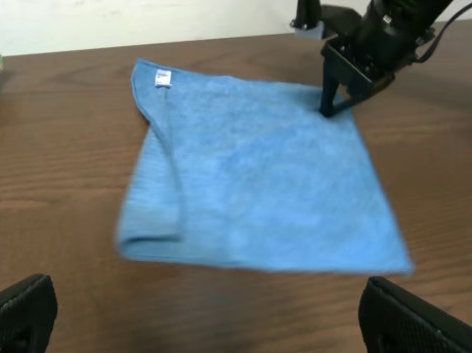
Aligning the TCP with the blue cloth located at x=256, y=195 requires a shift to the right.
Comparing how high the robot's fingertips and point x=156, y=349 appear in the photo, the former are higher.
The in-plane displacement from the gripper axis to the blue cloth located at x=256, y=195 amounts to 2 inches right and 3 inches down.
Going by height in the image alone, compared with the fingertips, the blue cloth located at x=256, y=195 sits higher.
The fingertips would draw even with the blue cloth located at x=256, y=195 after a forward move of 8 inches.
